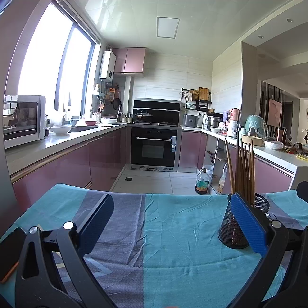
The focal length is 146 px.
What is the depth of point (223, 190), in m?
1.49
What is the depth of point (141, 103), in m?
2.43
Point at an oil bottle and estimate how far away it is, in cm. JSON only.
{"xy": [202, 182], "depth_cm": 172.6}
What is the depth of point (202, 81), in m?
2.53
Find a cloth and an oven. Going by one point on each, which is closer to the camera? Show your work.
Cloth: at (182, 237), depth ≈ 24.5 cm
Oven: at (155, 147), depth ≈ 224.9 cm
Depths: 24.5 < 224.9
Answer: cloth
